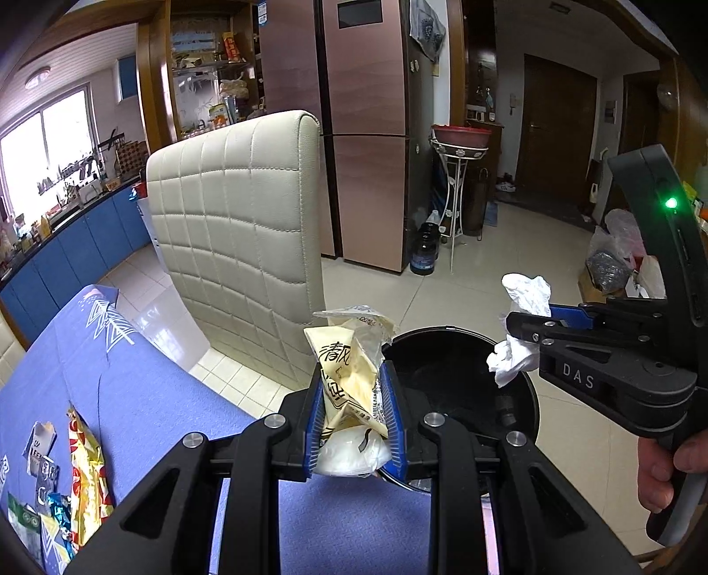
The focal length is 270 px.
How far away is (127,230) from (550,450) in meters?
3.71

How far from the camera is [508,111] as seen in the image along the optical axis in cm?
242.5

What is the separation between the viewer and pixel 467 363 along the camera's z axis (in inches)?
13.81

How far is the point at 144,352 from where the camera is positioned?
0.817ft

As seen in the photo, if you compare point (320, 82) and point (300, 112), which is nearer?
point (300, 112)

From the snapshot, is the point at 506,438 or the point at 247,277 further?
the point at 247,277

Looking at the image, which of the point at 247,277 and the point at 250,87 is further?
the point at 250,87

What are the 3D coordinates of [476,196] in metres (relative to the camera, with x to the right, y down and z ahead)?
(0.876, -0.748, 1.702)

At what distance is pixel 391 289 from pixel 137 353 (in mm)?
1344

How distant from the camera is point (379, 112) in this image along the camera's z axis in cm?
102.0

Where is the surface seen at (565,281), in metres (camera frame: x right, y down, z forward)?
(1.498, -0.138, 1.498)

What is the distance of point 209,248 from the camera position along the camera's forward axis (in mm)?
384

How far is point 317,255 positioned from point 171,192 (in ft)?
0.97

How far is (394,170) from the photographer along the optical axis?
1.19m

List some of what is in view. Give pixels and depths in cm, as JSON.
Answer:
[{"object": "blue tablecloth", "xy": [132, 376], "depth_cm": 22.0}, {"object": "crumpled cream tissue-pack wrapper", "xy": [349, 354], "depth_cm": 11.9}, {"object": "round black trash bin", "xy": [464, 385], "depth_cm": 36.1}, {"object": "cream quilted chair", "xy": [239, 235], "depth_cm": 32.6}, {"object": "tissue", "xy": [516, 357], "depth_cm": 14.7}]

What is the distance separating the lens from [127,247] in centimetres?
214.8

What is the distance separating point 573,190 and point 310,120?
3993mm

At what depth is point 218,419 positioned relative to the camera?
0.19 meters
